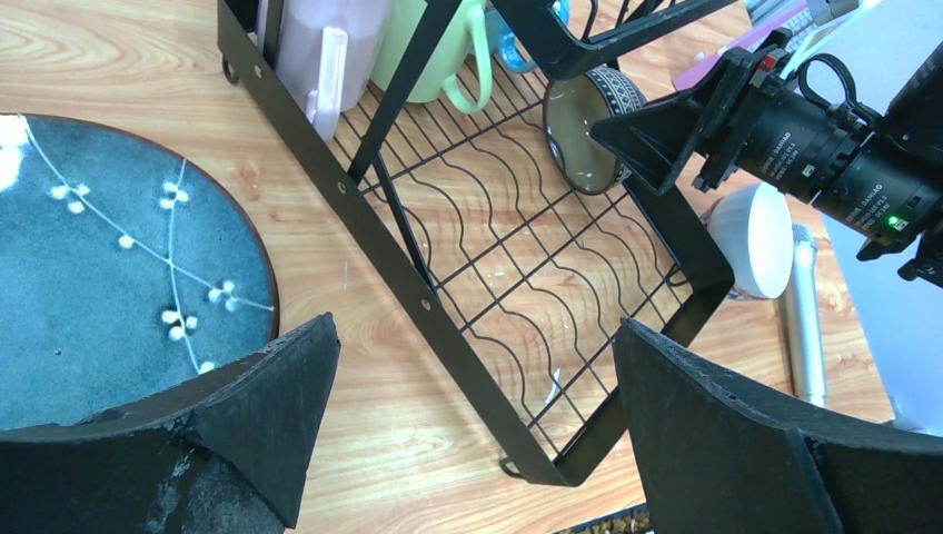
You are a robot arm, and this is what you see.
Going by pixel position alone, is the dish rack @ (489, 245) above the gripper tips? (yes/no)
Yes.
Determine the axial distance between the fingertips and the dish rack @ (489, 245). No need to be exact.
Around 21cm forward.
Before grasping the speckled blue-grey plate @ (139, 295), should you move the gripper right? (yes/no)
No
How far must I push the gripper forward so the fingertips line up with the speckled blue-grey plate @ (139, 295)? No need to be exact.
About 7cm, forward only.
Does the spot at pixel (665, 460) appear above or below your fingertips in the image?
The spot at pixel (665, 460) appears below the fingertips in the image.
